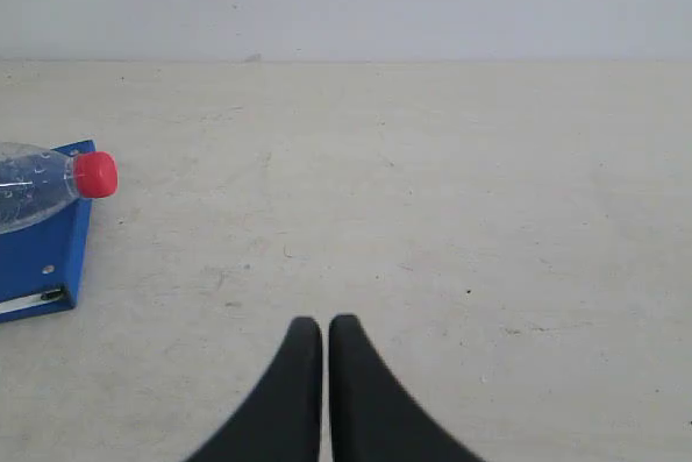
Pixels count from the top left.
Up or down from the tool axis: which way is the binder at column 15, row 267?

down

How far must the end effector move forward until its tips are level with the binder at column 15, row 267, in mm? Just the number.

245

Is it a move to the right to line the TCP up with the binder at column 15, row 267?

Nope.

